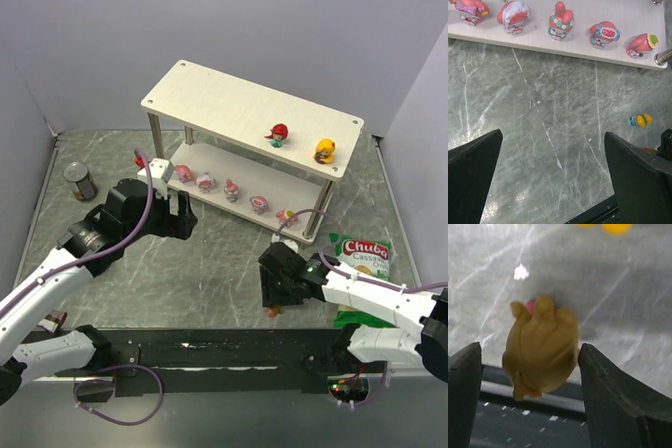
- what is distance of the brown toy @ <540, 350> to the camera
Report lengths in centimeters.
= 14.6
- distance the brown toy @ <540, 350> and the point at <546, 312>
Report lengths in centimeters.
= 2.0
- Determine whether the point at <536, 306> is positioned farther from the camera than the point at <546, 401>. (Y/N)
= N
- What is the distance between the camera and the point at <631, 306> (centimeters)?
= 17.7
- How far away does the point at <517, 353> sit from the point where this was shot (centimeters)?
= 14.7
